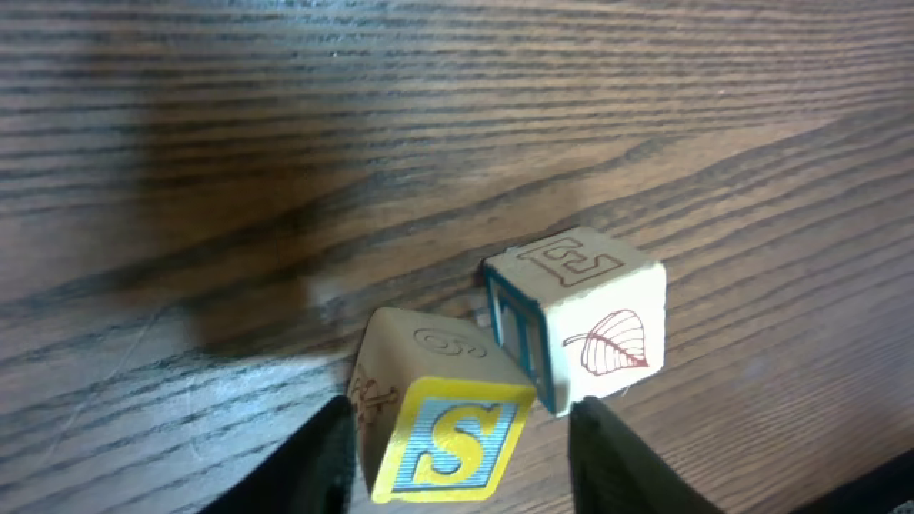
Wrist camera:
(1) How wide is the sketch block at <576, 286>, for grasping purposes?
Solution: around 4.1cm
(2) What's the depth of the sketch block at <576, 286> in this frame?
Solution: around 9.7cm
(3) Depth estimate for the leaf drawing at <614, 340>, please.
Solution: around 10.0cm
